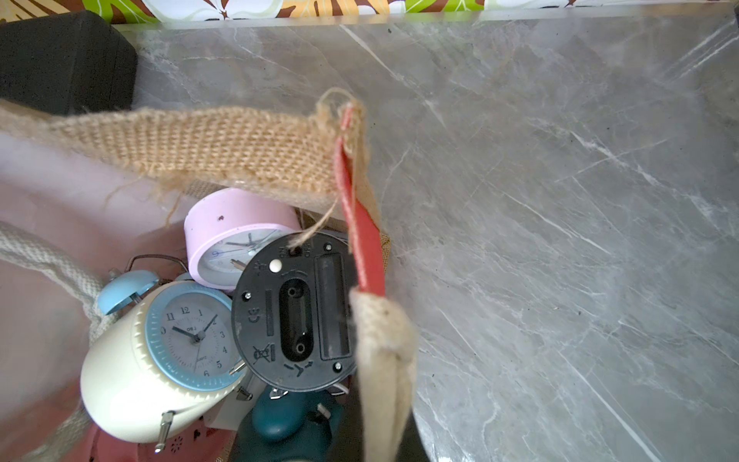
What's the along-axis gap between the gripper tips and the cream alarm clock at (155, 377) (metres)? 0.028 m.
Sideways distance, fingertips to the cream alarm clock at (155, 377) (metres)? Left by 0.115 m.
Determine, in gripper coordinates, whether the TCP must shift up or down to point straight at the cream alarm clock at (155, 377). Down.
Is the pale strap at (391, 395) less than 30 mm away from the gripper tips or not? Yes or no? Yes.
